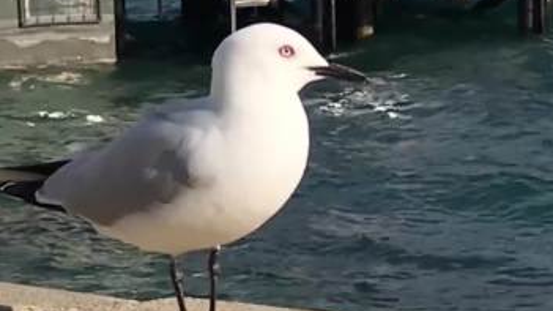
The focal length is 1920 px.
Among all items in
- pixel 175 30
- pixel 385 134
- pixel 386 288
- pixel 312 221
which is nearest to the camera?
pixel 386 288

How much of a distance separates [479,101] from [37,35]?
19.8 ft

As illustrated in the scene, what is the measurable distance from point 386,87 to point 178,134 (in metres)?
18.3

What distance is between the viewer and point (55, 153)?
67.0 ft

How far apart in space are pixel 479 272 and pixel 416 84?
11495 millimetres

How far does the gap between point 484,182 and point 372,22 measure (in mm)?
11321

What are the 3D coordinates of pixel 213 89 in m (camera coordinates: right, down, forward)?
(-0.24, -0.25, 7.37)

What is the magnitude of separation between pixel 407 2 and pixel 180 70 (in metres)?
7.83

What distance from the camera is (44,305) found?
29.2 feet

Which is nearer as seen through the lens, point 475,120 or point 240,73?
point 240,73

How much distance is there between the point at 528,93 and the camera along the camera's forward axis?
81.1 ft

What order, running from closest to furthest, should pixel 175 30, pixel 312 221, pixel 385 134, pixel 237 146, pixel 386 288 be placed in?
pixel 237 146
pixel 386 288
pixel 312 221
pixel 385 134
pixel 175 30

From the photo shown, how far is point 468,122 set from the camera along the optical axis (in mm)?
22672

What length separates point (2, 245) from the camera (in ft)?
49.3

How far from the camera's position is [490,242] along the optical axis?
15.8 m

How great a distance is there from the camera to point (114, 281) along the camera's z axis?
13.5 m

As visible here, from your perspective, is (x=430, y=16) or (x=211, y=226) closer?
(x=211, y=226)

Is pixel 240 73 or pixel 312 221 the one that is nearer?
pixel 240 73

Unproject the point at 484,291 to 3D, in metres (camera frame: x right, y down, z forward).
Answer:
(1.50, 0.97, 13.81)

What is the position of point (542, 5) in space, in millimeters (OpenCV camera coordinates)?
(4064, -2284, 29208)

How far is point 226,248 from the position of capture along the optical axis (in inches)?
580

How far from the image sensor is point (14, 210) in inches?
643

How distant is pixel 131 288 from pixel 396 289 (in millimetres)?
1980
